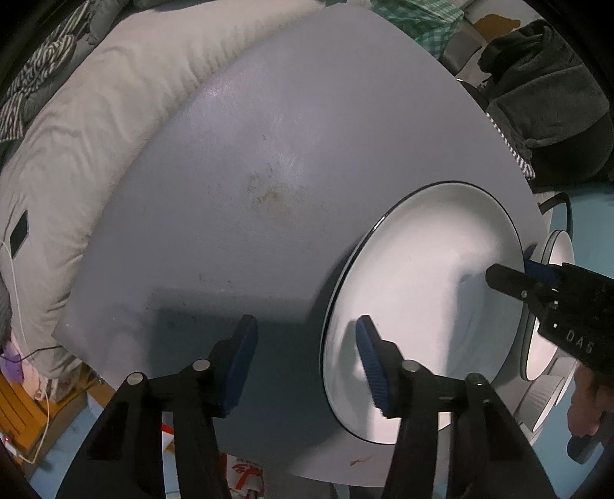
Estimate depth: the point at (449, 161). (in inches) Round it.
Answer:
6 in
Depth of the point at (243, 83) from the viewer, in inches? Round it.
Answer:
4 in
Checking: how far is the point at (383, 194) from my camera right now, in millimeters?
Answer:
132 mm
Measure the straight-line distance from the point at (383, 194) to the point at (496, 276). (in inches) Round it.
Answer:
4 in
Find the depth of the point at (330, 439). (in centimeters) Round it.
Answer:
14 cm
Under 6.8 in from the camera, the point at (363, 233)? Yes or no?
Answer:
yes
